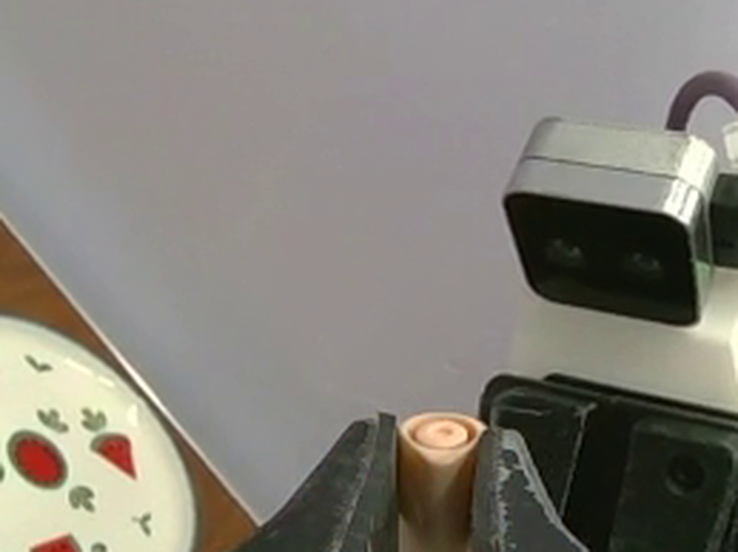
Between the spot at (x=488, y=101) and the spot at (x=642, y=342), which is nearer the lens?
The spot at (x=642, y=342).

Check whether the distance from the camera to the spot at (x=21, y=9) exceeds 57 inches. Answer yes or no.
No.

Estimate how far from the lens the spot at (x=212, y=550) is. (Unit: inches)
30.2 inches.

How far from the camera would you say the spot at (x=614, y=476) is (inches)?
9.3 inches.

What's the z-distance of the spot at (x=645, y=234) from the camera (inches)?
8.7 inches.

Work out how far the spot at (x=599, y=294) is from the camera's viewpoint. (Unit: inches)
9.6 inches.

